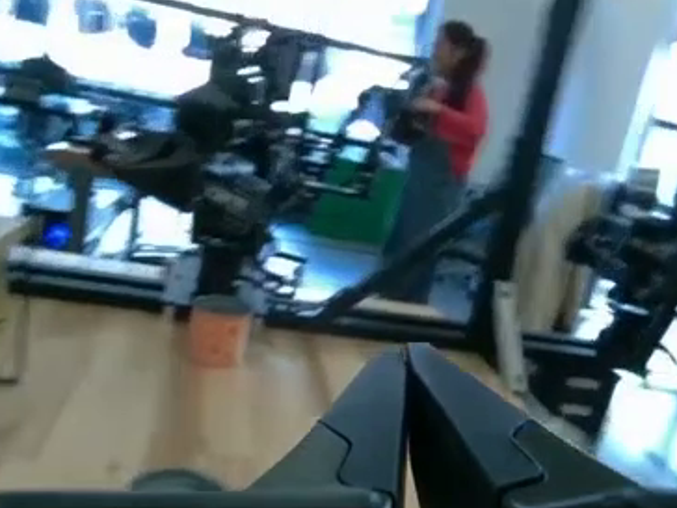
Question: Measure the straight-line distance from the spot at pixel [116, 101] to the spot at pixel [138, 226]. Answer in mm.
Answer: about 1018 millimetres

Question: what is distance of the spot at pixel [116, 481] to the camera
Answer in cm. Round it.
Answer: about 42 centimetres

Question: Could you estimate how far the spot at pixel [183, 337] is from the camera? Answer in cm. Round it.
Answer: about 69 centimetres

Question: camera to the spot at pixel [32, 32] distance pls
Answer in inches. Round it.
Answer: about 134 inches

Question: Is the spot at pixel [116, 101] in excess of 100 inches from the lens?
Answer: yes

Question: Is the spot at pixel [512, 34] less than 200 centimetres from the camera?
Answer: no

